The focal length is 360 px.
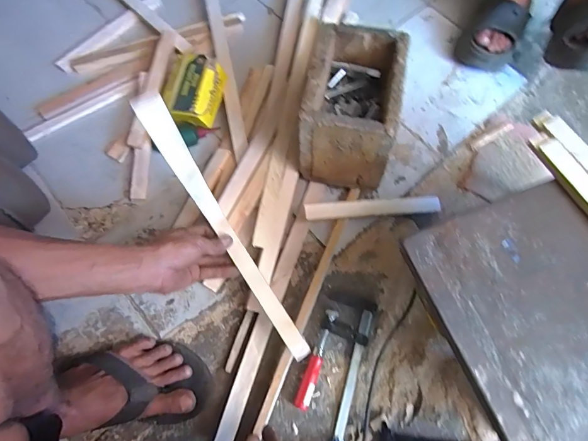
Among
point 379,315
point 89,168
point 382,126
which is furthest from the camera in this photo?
point 89,168

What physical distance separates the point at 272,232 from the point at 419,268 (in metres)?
0.279

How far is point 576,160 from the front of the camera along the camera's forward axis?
412 mm

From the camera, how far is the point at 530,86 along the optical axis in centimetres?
77.2

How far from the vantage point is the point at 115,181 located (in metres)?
0.656

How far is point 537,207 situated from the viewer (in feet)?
1.306

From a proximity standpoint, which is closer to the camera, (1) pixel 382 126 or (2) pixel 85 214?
(1) pixel 382 126

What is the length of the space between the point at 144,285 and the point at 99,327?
188 millimetres

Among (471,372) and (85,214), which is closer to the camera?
(471,372)

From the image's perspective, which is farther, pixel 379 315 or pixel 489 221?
pixel 379 315

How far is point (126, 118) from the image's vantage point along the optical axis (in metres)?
0.693

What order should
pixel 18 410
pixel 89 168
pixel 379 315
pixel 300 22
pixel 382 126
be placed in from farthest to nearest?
1. pixel 300 22
2. pixel 89 168
3. pixel 379 315
4. pixel 382 126
5. pixel 18 410

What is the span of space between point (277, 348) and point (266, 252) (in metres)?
0.152

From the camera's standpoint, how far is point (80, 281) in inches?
15.50

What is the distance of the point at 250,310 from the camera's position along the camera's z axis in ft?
1.859

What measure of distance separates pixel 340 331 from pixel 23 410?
40.6 centimetres

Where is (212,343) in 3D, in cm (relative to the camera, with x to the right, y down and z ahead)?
(-13.0, 19.5, 56.7)

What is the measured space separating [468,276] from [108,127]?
66.8cm

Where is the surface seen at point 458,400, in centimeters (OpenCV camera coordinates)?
(24.9, 27.3, 54.2)

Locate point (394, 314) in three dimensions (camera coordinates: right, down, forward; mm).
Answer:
(166, 156, 591)

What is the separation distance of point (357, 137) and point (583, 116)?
23.58 inches

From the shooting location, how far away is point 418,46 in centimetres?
78.1

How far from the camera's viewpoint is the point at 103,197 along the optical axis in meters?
0.646
